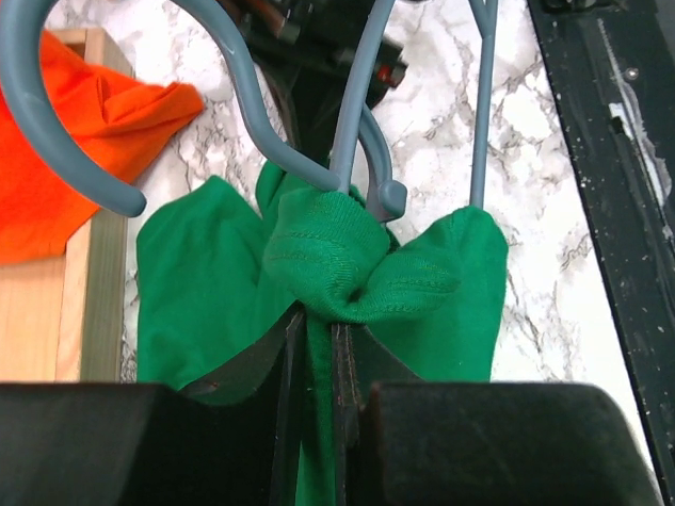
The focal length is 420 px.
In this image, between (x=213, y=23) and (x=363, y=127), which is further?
(x=363, y=127)

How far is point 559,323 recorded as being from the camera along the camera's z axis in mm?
334

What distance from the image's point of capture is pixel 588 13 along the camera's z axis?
42.1 cm

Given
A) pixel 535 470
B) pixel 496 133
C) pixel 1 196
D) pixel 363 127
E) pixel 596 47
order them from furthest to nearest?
pixel 596 47 > pixel 496 133 > pixel 1 196 > pixel 363 127 > pixel 535 470

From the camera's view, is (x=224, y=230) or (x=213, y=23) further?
(x=224, y=230)

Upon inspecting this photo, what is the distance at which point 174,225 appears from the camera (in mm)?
336

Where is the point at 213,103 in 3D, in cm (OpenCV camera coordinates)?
(-11.6, -14.0, 39.3)

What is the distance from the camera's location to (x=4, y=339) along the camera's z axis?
1.074ft

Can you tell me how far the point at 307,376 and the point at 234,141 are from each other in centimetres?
30.8

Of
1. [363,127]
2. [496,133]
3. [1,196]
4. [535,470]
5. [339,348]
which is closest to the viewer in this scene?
[535,470]

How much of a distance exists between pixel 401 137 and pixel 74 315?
0.298 m

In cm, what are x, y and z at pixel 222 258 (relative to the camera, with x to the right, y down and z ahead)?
(-9.3, 0.4, 33.7)

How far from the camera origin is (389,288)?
0.125m

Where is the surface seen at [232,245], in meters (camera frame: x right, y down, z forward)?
(-0.085, -0.006, 0.341)

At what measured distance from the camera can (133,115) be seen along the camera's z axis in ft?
1.057

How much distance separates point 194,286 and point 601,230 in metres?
0.345

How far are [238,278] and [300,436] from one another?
0.759 feet

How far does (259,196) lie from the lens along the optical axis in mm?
354

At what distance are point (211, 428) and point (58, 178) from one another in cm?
34.5

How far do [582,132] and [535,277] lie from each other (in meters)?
0.153

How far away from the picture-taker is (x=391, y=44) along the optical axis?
21.1cm

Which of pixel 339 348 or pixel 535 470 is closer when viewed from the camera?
pixel 535 470

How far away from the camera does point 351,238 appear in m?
0.125
